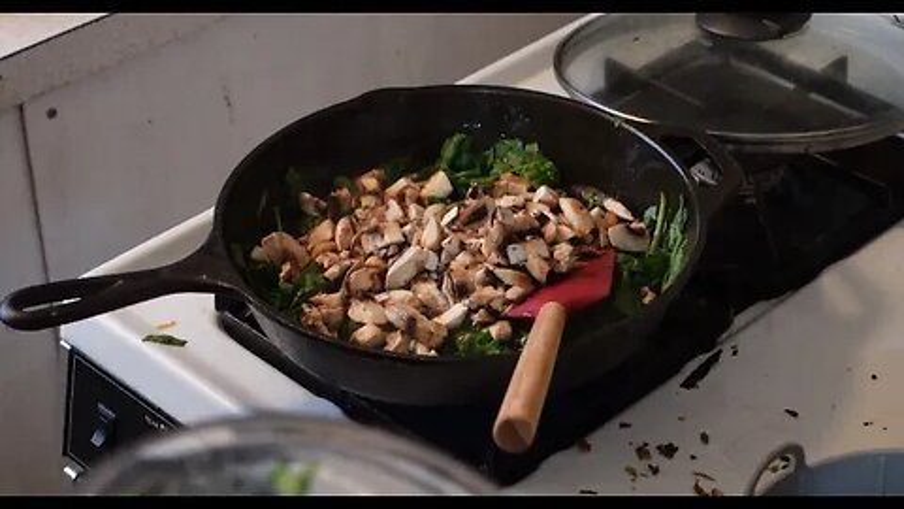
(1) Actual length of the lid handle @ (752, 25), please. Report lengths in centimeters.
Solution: 8.0
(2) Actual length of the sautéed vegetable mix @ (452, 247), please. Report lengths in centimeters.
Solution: 26.9
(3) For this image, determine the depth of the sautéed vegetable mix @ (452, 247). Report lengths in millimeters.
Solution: 1369
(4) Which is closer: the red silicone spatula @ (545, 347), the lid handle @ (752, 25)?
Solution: red silicone spatula
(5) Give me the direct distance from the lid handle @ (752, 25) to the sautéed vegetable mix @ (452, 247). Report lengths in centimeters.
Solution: 37.3
